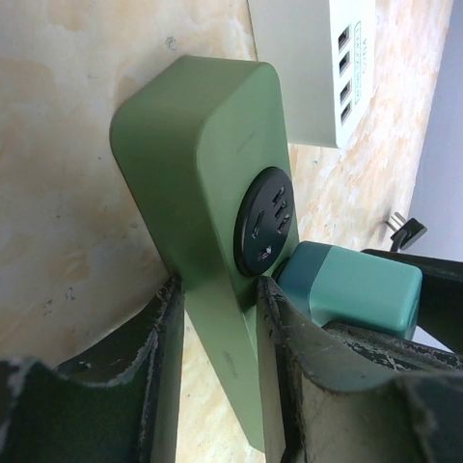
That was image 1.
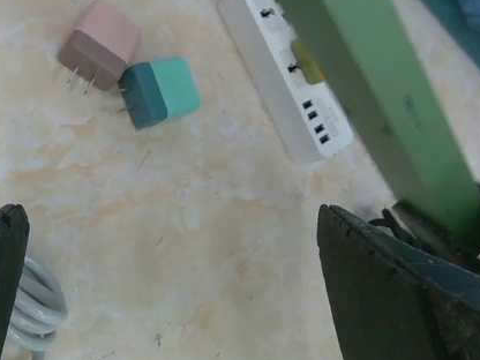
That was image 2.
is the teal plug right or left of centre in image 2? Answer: left
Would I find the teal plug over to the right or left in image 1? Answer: right
